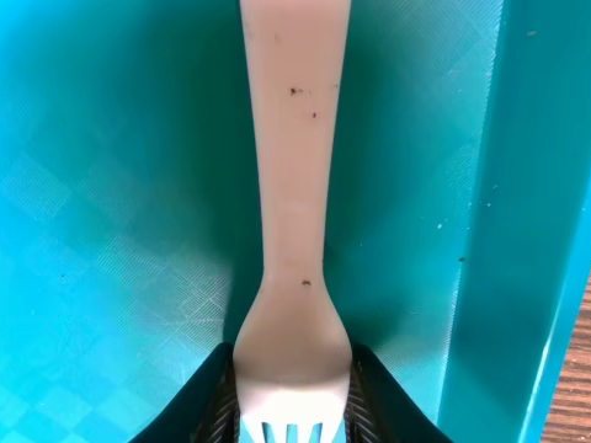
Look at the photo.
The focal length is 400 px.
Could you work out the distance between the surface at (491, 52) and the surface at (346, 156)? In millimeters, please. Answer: 32 millimeters or so.
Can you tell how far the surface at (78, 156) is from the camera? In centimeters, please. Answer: Roughly 8.4 centimeters from the viewpoint.
